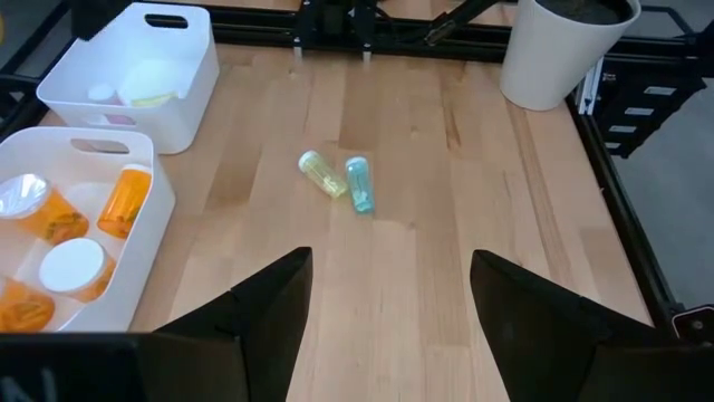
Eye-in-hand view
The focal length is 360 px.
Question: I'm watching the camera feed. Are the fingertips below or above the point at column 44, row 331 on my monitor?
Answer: Above

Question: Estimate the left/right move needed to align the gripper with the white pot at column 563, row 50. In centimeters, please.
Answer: Right 23.4 centimeters

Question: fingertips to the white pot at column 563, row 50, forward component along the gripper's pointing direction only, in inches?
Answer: Approx. 14.7 inches

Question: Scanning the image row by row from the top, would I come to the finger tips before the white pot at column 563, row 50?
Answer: No

